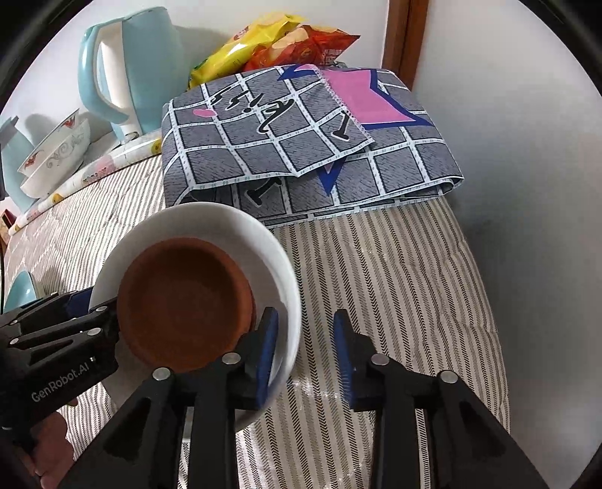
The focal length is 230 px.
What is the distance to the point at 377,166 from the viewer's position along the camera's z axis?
0.583 feet

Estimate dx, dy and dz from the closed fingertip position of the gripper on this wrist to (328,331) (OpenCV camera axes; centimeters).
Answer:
(1.3, 1.1, 1.4)

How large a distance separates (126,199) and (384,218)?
273mm

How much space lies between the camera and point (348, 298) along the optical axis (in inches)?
6.03

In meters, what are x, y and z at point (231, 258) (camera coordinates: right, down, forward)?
(-0.044, 0.001, 0.132)

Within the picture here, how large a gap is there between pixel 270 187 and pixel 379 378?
155 mm

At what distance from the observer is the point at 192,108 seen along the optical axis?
0.175m

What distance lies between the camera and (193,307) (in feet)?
0.385

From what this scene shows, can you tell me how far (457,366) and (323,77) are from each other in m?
0.271

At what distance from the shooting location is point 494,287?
0.251 metres

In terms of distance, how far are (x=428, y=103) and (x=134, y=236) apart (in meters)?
0.454

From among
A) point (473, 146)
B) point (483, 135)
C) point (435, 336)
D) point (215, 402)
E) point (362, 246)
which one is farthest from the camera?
point (473, 146)

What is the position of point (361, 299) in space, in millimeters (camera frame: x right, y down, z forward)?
(38, 29, 153)

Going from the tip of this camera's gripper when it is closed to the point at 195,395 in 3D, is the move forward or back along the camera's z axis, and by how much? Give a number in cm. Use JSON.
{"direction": "back", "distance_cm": 6.8}

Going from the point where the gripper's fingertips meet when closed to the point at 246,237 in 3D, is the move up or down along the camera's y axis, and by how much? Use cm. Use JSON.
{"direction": "up", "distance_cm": 4.6}

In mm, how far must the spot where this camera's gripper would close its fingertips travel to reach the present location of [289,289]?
28

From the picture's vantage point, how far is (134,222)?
0.185m

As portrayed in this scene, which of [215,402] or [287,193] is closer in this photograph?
[215,402]

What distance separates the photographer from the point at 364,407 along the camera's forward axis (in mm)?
63

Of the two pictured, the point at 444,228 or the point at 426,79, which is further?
the point at 426,79

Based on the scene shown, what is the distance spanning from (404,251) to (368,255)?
3.1 cm

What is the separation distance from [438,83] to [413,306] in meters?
0.367

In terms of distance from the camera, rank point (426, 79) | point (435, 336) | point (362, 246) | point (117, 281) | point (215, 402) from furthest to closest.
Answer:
point (426, 79) > point (362, 246) > point (435, 336) > point (117, 281) > point (215, 402)

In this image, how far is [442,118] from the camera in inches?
11.19

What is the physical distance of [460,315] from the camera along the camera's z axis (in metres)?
0.146

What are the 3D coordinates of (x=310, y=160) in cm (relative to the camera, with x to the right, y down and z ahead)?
(0.4, -7.6, 17.2)

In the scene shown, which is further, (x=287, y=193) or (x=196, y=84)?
(x=196, y=84)
